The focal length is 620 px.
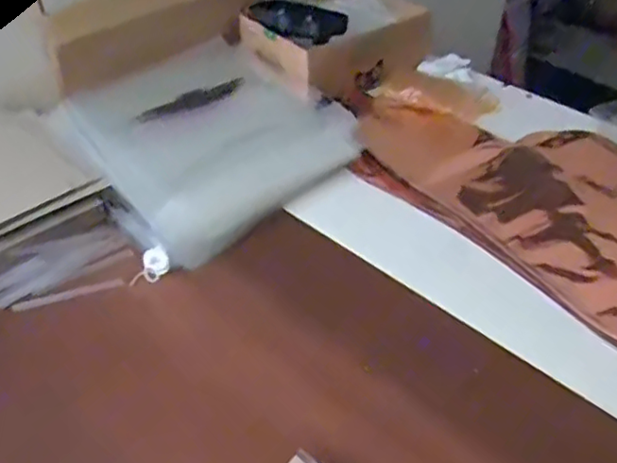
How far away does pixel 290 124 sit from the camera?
0.58 metres

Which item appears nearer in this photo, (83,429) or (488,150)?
(83,429)

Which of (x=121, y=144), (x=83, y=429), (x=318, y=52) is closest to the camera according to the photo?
(x=83, y=429)

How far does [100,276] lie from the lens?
475 millimetres

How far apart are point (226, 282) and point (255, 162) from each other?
119mm

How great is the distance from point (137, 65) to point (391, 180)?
0.29 m

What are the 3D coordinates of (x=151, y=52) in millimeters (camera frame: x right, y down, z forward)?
(-163, -186, 644)

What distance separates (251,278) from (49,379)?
0.16 meters

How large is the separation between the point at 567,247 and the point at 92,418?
1.353 ft

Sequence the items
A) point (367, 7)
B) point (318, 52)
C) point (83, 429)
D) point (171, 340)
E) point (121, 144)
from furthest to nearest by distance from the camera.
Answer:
point (367, 7)
point (318, 52)
point (121, 144)
point (171, 340)
point (83, 429)

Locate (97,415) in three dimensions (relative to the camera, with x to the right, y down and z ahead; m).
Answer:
(-0.138, 0.120, 0.404)

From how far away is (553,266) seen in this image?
1.838ft

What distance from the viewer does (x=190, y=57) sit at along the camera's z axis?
651mm

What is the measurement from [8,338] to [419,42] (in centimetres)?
51.8

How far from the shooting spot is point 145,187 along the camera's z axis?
1.669 feet

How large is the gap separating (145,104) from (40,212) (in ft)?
0.53

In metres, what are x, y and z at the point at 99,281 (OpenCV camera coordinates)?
(-0.159, 0.038, 0.472)

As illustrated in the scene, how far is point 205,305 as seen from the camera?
18.27 inches

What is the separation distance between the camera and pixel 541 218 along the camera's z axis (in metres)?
0.55

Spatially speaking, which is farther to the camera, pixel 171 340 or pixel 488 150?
pixel 488 150

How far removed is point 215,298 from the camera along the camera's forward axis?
1.536 ft

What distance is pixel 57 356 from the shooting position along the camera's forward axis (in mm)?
425

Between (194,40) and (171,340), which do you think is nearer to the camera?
(171,340)
